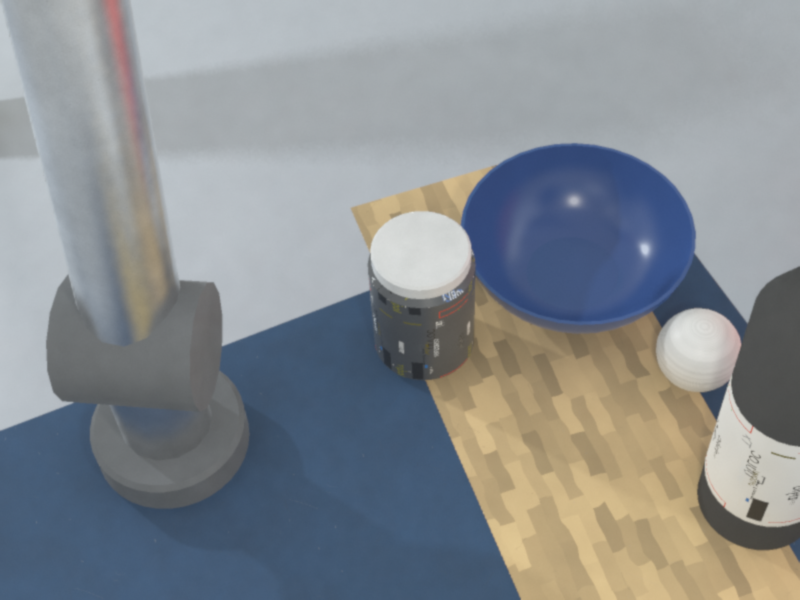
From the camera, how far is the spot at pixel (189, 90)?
87.6 in

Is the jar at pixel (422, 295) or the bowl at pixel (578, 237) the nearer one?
the jar

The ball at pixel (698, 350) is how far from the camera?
39.2 in

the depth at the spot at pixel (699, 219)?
79.3 in

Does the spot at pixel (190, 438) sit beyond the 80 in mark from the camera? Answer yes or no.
no

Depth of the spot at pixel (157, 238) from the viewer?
32.9 in

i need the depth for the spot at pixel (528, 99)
85.9 in

